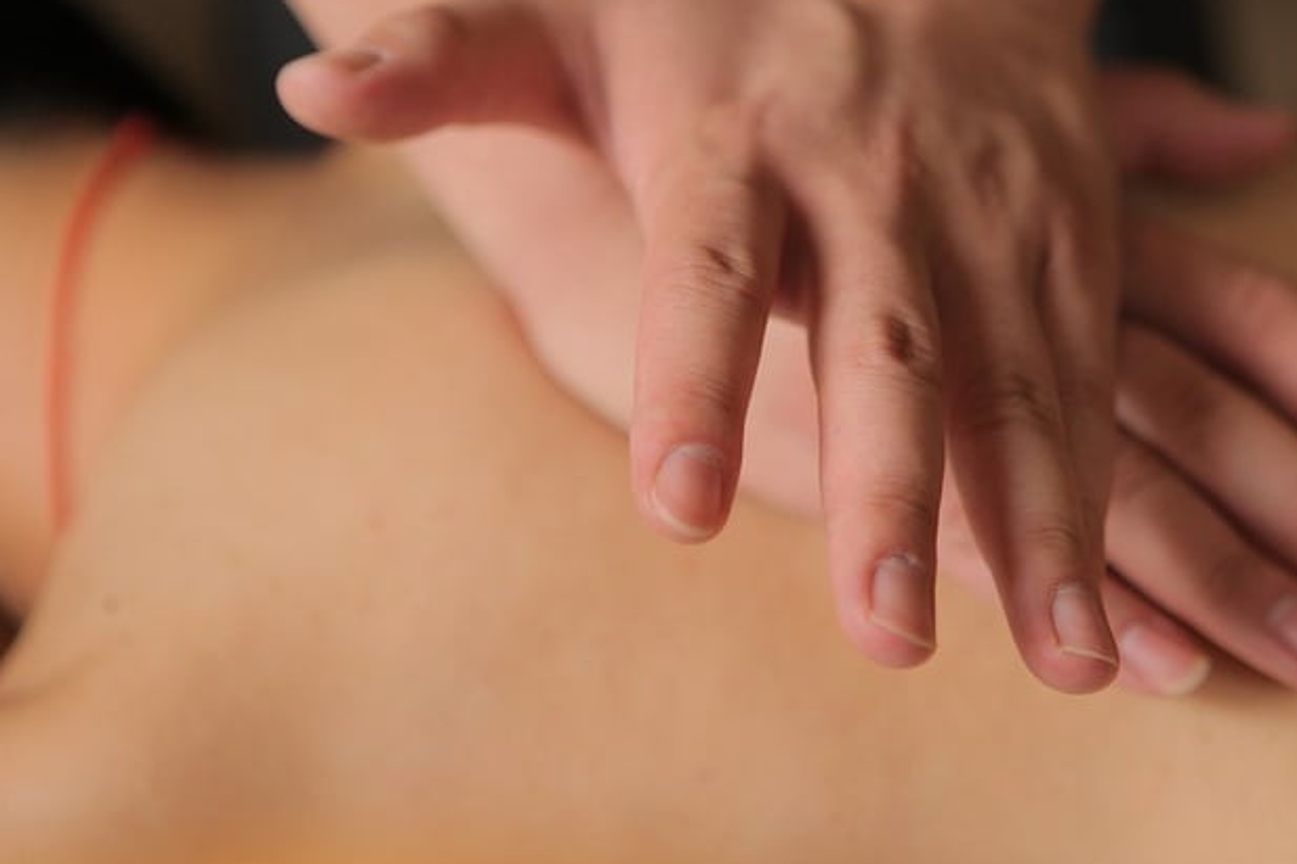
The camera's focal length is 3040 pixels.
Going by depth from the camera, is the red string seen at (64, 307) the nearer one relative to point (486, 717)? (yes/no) No.
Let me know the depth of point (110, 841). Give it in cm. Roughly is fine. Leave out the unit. 55
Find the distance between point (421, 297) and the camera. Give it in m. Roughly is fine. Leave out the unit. 0.64
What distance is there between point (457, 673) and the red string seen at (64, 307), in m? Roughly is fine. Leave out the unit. 0.18
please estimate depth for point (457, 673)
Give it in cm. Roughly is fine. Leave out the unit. 57
